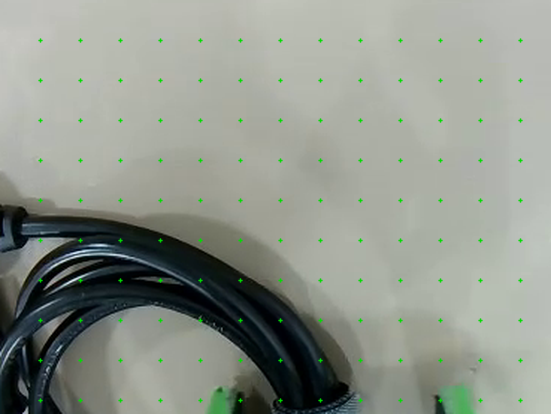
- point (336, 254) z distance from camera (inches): 5.6
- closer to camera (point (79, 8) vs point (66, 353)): point (79, 8)
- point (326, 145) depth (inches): 5.4
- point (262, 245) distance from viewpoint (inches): 5.7
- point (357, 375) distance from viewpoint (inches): 5.8
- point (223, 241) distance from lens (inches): 5.7
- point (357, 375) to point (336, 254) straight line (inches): 1.4
